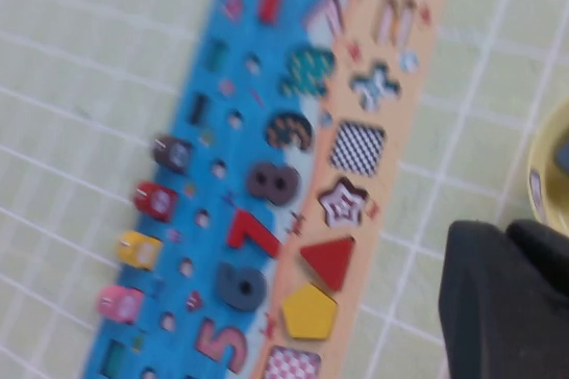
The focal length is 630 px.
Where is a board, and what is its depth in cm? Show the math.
Pixel: (241, 150)
Edge pixels: (151, 151), (382, 217)
Apparent size = √((382 - 151)² + (217 - 151)²) = 240 px
Real size ≈ 17.5 cm
Depth = focal length · real size / apparent size = 630 · 17.5 / 240 = 45.9 cm
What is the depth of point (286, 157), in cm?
45.8
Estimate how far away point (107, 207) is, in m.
0.516
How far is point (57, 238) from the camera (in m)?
0.527
